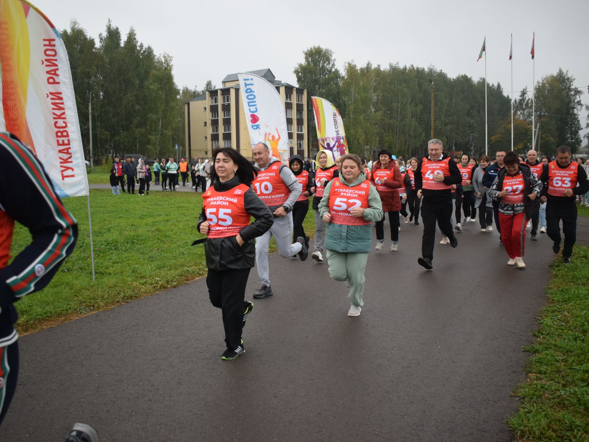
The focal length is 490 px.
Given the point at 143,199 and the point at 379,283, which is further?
the point at 143,199

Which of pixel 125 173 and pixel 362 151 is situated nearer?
pixel 125 173

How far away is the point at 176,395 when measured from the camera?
3.96 meters

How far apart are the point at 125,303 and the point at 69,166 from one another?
7.24 feet

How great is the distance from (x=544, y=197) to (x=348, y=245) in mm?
5429

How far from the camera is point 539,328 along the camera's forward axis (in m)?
5.63

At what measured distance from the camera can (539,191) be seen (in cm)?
900

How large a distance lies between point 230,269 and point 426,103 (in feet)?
264

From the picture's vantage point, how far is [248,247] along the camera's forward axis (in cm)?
476

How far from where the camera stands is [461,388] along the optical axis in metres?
4.12

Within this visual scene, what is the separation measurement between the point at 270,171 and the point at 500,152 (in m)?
7.43

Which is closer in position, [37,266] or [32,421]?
[37,266]

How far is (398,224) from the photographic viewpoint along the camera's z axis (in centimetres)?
1096

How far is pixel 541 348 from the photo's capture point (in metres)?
4.92

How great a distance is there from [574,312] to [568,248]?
351 cm

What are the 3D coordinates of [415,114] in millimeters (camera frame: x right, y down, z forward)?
(18210, -15953, 74269)

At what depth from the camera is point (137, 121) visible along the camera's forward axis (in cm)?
5641

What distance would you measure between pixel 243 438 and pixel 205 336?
217cm

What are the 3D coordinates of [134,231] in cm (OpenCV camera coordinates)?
(-415, 28, 1259)

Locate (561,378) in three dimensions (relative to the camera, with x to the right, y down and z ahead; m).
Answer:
(2.26, 1.33, 4.21)

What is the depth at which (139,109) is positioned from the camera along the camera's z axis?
56.4 meters

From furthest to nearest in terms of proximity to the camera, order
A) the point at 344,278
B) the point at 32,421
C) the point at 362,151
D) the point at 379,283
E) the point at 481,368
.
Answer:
the point at 362,151, the point at 379,283, the point at 344,278, the point at 481,368, the point at 32,421

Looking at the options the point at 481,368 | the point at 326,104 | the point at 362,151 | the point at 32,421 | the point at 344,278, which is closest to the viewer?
the point at 32,421
